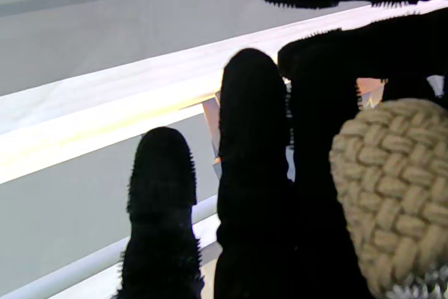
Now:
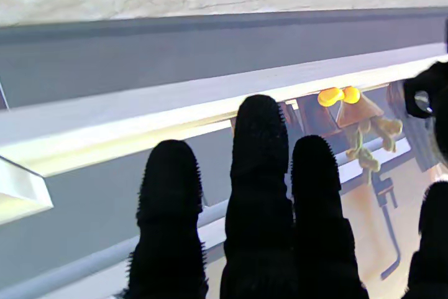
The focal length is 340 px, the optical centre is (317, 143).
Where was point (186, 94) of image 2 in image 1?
[145, 76]
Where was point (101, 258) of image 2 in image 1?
[53, 281]
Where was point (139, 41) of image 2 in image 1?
[78, 13]
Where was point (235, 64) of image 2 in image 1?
[207, 31]
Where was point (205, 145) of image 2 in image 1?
hidden
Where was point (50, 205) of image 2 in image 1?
out of view
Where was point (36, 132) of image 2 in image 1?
out of view
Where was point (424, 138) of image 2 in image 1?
out of view
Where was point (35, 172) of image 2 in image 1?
out of view
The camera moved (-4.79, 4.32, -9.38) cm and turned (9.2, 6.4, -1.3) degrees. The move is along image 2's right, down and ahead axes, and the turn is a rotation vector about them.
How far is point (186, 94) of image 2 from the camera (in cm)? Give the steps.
Match in image 1: (145, 76)
Lens distortion: small
Corrected for the turn = (145, 76) rotated by (-9.2, -6.4, 1.3) degrees = (99, 124)
Shift in x = 99 - 186 = -87 px
Pixels from centre = 99 - 317 = -218 px
Depth = (focal length * move right - pixels from centre * move ahead) / shift = (340 * (-4.79) - (-218) * (-9.38)) / (-87) = (-1628.6 - 2044.84) / (-87) = -3673.44 / (-87) = 42.2 cm
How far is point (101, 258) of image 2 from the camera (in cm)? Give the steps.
Match in image 1: (53, 281)
Lens distortion: small
Corrected for the turn = (53, 281) rotated by (-9.2, -6.4, 1.3) degrees = (-47, 362)
Shift in x = -47 - 101 = -148 px
Pixels from centre = -47 - 317 = -364 px
Depth = (focal length * move right - pixels from centre * move ahead) / shift = (340 * (-4.79) - (-364) * (-9.38)) / (-148) = (-1628.6 - 3414.32) / (-148) = -5042.92 / (-148) = 34.1 cm
